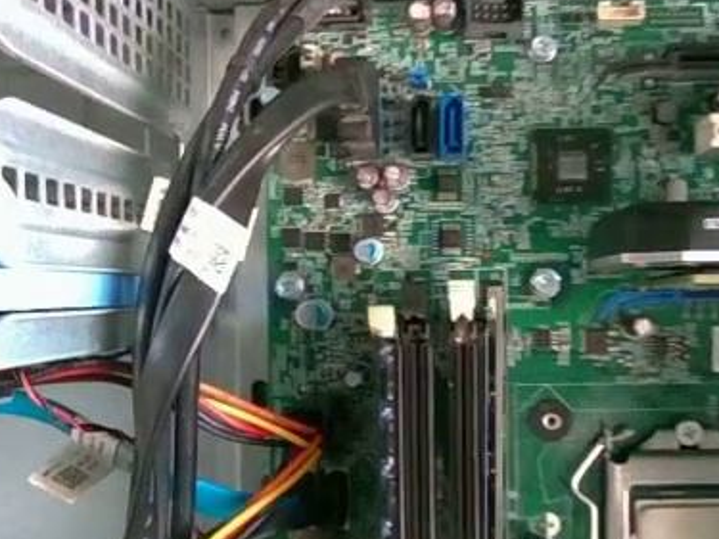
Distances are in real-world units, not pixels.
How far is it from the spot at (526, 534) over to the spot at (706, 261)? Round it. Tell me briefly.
Roughly 10 cm in a straight line.
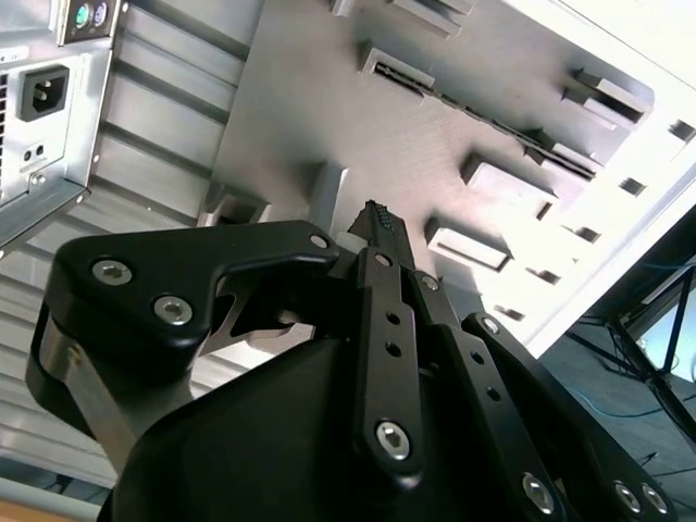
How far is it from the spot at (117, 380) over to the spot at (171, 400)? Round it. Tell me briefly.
Roughly 1 cm in a straight line.
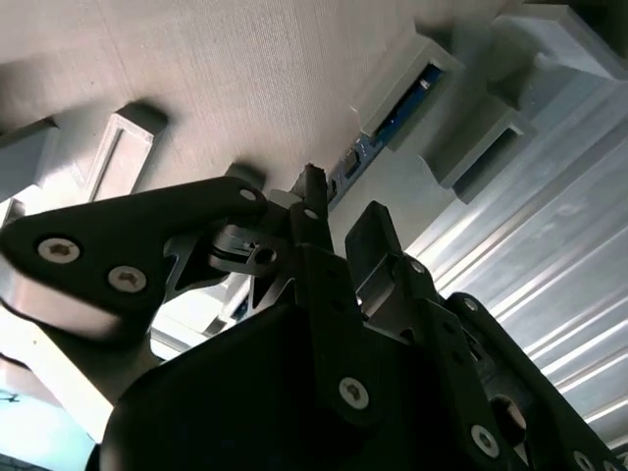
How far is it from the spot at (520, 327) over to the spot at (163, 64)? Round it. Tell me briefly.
Roughly 22 cm in a straight line.
